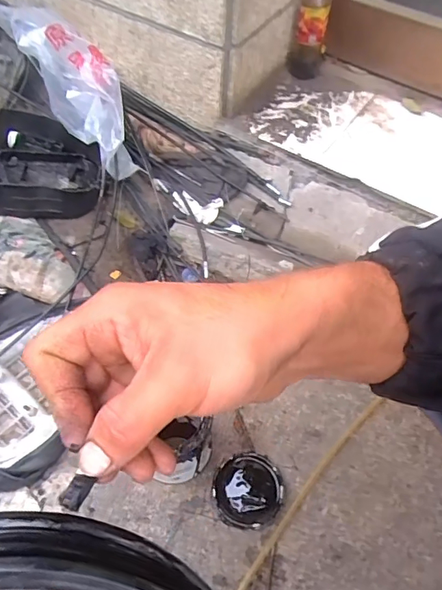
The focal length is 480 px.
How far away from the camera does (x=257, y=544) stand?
24.17 inches

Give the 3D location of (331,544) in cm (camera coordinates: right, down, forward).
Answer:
(14.4, 32.6, 61.8)

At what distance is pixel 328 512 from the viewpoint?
25.15 inches

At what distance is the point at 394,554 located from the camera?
61.6cm

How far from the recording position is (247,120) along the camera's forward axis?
0.959m

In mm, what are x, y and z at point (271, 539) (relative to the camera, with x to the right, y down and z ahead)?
(66, 320, 617)

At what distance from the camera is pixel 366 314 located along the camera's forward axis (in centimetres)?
23.5

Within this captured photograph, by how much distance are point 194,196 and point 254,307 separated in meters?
0.731

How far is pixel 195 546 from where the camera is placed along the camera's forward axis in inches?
24.02

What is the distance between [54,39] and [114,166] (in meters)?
0.220

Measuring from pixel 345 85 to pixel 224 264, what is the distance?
0.528 m

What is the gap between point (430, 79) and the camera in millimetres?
1005

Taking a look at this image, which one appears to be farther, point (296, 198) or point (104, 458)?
point (296, 198)

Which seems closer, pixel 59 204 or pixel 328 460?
pixel 328 460

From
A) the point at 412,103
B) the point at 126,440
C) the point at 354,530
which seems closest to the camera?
the point at 126,440

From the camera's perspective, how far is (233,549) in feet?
2.002

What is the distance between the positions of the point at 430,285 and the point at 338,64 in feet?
3.172

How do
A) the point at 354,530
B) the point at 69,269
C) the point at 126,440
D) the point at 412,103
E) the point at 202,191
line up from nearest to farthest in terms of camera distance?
the point at 126,440
the point at 354,530
the point at 69,269
the point at 202,191
the point at 412,103

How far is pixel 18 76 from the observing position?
39.29 inches

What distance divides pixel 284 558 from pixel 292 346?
0.502 metres

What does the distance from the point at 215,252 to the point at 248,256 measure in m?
0.059

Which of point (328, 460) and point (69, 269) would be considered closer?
point (328, 460)

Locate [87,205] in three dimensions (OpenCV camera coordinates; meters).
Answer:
(-0.240, -0.161, 0.861)
